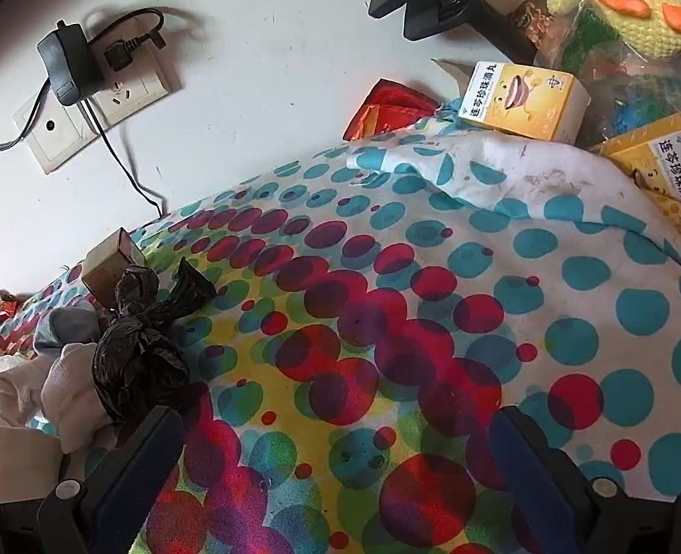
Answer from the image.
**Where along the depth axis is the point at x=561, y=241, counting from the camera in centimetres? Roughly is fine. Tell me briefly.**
About 17 centimeters.

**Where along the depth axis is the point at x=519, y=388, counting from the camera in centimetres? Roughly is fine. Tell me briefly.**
About 13 centimeters.

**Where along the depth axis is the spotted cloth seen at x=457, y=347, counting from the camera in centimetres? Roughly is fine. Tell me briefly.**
About 15 centimeters.

